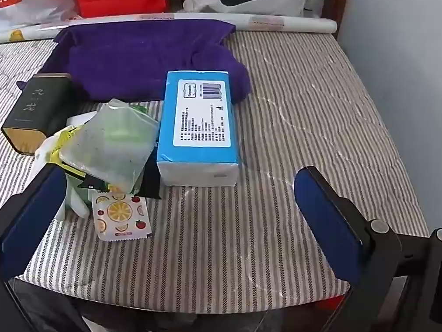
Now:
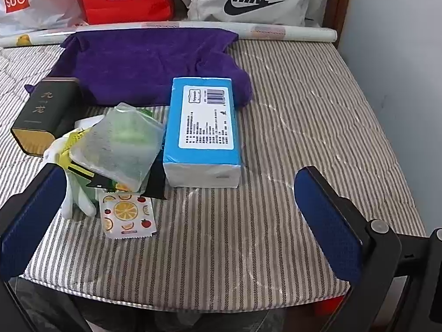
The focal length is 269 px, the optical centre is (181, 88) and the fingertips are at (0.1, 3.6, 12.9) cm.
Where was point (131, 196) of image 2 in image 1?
[125, 197]
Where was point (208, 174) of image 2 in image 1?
[205, 173]
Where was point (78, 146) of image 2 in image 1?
[68, 146]
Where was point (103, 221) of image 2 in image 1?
[96, 223]
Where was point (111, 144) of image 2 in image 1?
[103, 143]
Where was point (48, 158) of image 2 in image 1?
[39, 157]
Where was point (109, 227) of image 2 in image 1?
[102, 228]
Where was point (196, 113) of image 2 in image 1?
[191, 109]
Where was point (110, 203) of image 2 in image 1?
[104, 204]
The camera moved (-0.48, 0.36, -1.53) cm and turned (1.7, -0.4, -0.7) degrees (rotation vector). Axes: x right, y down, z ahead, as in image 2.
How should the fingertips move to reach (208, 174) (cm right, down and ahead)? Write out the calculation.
Match in image 1: (205, 173)
Lens distortion: small
With the camera's turn undone = (205, 173) rotated by (-1.7, 0.4, 0.7) degrees = (206, 182)
Parallax in y = 182 − 174 = 8 px, too small to triangulate
Estimated depth ≈ 30.3 cm
Right of the camera ≈ 3.2 cm
Down from the camera ≈ 10.0 cm
Offset = (right, down, depth) − fingertips = (3.2, 10.0, 30.3) − (0.1, 3.6, 12.9) = (3.1, 6.4, 17.4) cm
Between the fingers? no
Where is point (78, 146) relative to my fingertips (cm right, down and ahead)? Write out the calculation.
Match in image 1: (68, 146)
Lens distortion: too large to triangulate
Estimated depth ≈ 28.2 cm
Right of the camera ≈ -11.6 cm
Down from the camera ≈ 6.5 cm
Offset = (right, down, depth) − fingertips = (-11.6, 6.5, 28.2) − (0.1, 3.6, 12.9) = (-11.7, 2.9, 15.3) cm
Between the fingers? no
